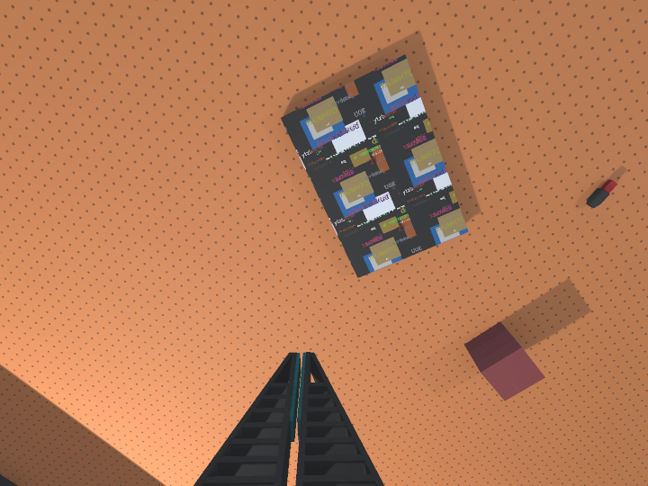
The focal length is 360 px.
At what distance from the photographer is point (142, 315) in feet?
1.453

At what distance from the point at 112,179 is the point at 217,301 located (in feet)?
0.579

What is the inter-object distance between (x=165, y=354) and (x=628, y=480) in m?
0.680

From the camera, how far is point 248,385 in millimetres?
477

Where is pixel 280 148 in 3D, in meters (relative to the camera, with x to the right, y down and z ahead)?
(-0.045, -0.098, 0.374)

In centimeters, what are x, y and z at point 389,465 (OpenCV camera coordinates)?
(9.4, 32.1, 52.2)

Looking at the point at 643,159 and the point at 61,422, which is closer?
the point at 643,159

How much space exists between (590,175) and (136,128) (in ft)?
1.557

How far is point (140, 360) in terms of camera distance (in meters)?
0.465

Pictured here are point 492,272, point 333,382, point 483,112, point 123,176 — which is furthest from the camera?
point 333,382

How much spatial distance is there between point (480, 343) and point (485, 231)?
5.42 inches

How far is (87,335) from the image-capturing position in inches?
17.85

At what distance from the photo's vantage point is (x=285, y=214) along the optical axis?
39.8cm

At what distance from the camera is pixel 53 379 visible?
1.564 feet

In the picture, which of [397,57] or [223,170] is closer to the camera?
[397,57]

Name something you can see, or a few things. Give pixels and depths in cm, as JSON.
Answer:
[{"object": "cube", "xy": [503, 361], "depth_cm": 39.7}, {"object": "book", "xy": [377, 167], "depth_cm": 36.6}, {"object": "plug", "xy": [600, 193], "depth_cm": 37.5}]

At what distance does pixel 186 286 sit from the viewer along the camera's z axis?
429 mm

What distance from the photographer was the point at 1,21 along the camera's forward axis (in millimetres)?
339
